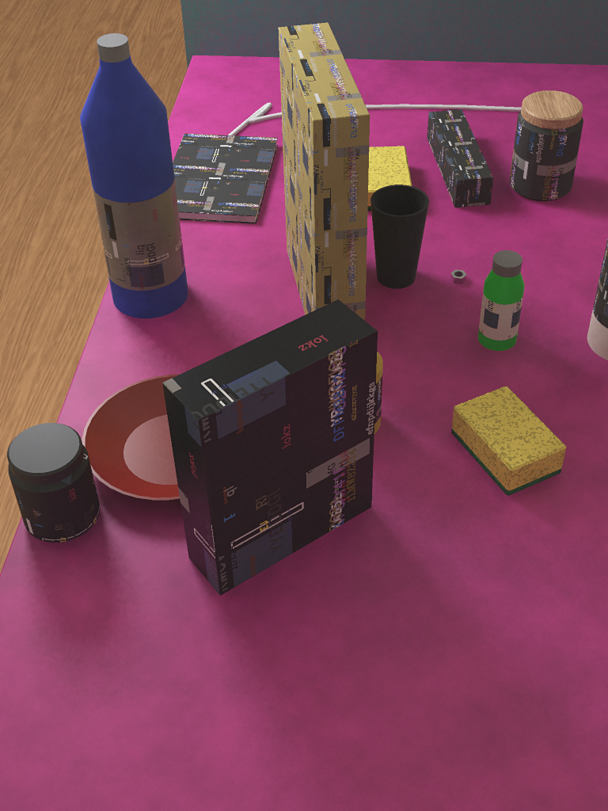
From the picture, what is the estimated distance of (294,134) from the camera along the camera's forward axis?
110.6 cm

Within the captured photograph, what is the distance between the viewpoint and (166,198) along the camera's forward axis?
113.9 cm

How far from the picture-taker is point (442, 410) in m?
1.107

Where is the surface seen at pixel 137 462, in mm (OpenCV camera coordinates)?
(-164, 56, 1057)

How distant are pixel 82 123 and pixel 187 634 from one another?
0.523 meters

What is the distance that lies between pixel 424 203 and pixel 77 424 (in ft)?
1.491

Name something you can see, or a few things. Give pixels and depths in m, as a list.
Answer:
- bottle (134, 185): 1.106 m
- jar (546, 145): 1.321 m

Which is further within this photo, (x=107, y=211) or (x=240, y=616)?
(x=107, y=211)

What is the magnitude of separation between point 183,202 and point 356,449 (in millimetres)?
563

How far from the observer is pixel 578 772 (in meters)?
0.818

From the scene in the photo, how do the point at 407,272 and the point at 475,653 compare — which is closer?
the point at 475,653

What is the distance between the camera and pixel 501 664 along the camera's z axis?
0.888 m

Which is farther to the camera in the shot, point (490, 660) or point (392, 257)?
point (392, 257)

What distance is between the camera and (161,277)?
119.3 cm

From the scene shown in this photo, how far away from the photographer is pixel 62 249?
9.300ft

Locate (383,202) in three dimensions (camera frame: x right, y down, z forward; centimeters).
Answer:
(9.1, -23.2, 122.8)

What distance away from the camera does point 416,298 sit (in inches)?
48.94

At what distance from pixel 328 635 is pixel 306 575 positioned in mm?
66
